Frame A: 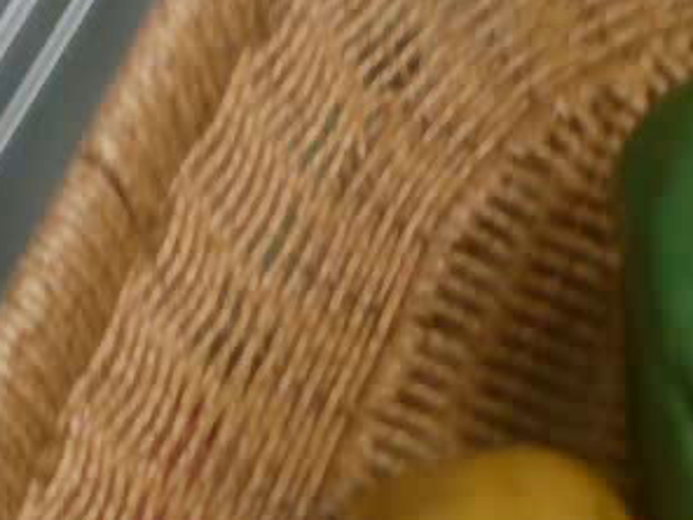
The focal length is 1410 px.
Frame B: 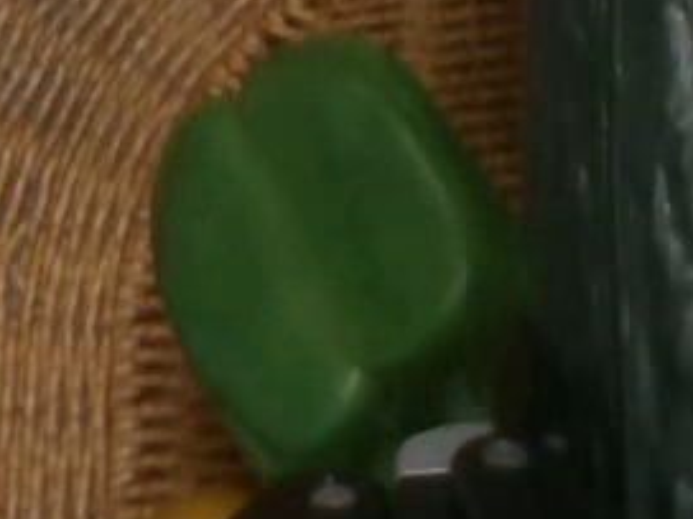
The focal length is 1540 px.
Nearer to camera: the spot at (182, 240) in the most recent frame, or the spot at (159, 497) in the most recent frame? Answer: the spot at (182, 240) in the most recent frame
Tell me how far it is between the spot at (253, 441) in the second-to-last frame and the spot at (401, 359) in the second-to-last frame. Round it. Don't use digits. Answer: three centimetres
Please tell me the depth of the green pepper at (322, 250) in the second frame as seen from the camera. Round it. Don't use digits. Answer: twenty-seven centimetres
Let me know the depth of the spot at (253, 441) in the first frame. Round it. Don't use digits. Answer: twenty-six centimetres
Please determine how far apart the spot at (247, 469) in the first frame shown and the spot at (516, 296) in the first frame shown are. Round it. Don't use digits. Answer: six centimetres
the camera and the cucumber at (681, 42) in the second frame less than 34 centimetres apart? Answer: yes
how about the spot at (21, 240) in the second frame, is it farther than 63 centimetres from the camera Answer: no
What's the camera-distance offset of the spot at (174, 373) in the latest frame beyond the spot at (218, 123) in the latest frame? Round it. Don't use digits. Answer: five centimetres
